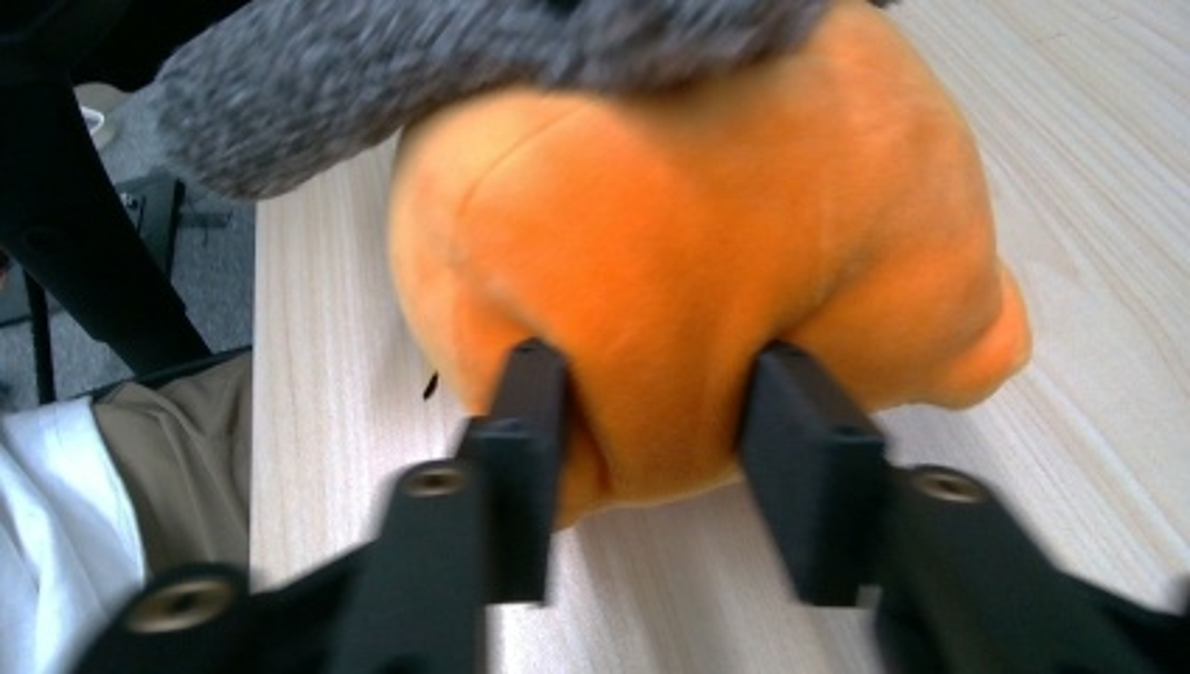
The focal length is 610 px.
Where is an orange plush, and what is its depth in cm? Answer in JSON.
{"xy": [663, 228], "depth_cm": 8.5}
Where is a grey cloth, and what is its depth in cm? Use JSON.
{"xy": [296, 85], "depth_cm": 11.6}
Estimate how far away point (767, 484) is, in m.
0.086
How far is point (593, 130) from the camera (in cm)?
8.4
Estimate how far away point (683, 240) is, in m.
0.085
